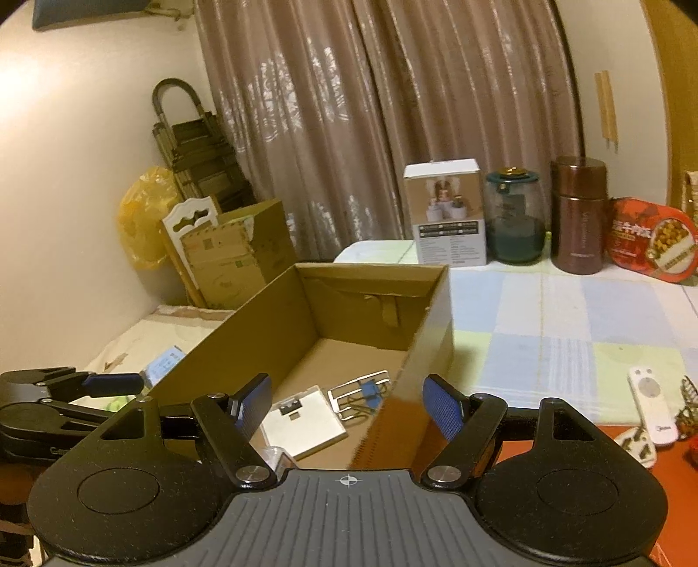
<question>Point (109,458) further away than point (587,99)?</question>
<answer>No</answer>
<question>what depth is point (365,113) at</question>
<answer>About 53.9 inches</answer>
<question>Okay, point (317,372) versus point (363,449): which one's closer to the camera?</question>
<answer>Point (363,449)</answer>
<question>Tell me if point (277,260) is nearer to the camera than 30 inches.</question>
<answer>No</answer>
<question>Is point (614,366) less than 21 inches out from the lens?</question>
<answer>Yes</answer>
